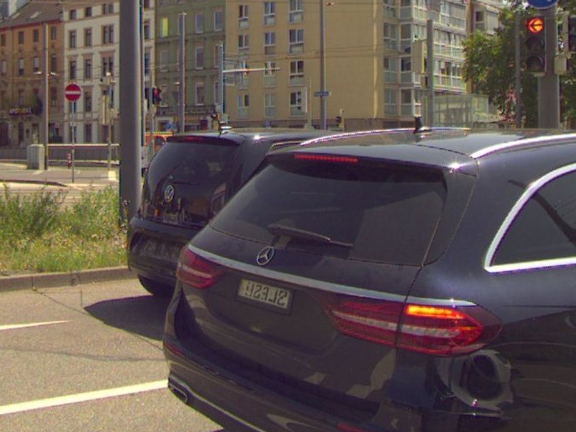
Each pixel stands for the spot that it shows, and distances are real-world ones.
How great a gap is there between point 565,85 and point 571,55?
4.47 meters

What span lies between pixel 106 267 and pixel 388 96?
67834mm

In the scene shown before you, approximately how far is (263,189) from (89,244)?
5.07 meters

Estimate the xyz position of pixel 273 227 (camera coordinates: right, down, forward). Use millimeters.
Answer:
(-58, 42, 3166)

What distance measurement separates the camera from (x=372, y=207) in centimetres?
313

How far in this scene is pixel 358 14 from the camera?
232ft

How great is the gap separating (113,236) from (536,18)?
64382 millimetres

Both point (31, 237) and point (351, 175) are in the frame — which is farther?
point (31, 237)

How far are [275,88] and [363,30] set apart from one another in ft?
32.2

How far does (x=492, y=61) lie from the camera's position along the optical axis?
68714mm

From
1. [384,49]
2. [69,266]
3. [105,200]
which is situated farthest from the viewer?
[384,49]

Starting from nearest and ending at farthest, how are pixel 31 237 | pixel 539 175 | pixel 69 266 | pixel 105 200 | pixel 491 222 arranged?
1. pixel 491 222
2. pixel 539 175
3. pixel 69 266
4. pixel 31 237
5. pixel 105 200

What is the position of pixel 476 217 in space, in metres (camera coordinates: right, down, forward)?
(0.65, 0.00, 3.09)

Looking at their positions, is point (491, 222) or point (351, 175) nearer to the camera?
point (491, 222)

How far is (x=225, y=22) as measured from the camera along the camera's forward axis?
78.4 m

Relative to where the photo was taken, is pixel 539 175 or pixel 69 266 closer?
pixel 539 175

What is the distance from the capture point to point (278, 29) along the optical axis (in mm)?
75225

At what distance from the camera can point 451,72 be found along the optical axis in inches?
3191

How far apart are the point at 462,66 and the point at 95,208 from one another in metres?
63.9

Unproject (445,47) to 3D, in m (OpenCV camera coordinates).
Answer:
(14.43, -15.12, 79.98)

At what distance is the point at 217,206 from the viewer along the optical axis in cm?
365

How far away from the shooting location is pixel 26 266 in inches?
306

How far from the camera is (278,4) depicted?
75.0 metres
